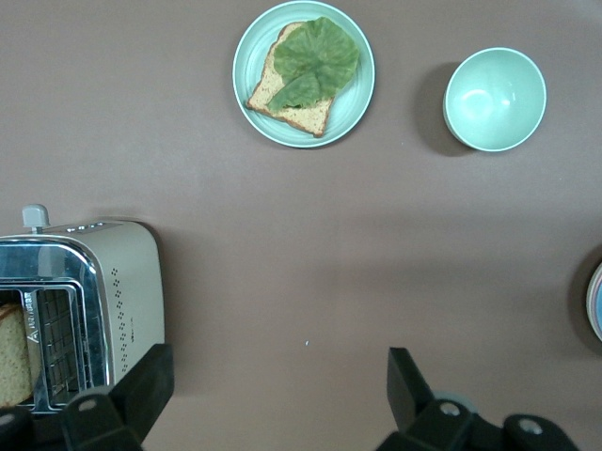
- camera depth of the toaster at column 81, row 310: 388 millimeters
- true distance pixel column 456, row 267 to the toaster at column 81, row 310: 508 millimeters
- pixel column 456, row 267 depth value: 564 millimeters
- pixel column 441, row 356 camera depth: 581 millimeters
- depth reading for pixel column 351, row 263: 562 millimeters
